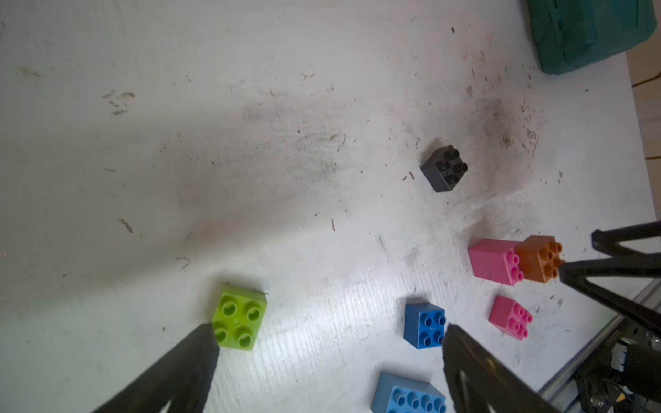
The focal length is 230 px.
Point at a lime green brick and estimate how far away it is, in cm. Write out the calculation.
Position in the image: (242, 306)
Edges: (215, 311), (260, 326)
Apparent span = sqrt((260 - 215)^2 + (326 - 311)^2) = 47 px
Real span ≈ 3.1 cm
Depth = focal length * real span / apparent span = 230 * 3.1 / 47 = 15.2 cm
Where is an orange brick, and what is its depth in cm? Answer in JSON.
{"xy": [538, 251], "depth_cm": 21.0}
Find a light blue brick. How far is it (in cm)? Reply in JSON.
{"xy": [402, 394], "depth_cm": 19.6}
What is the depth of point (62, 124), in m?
0.143
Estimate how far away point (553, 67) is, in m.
0.301
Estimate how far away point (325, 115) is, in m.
0.203
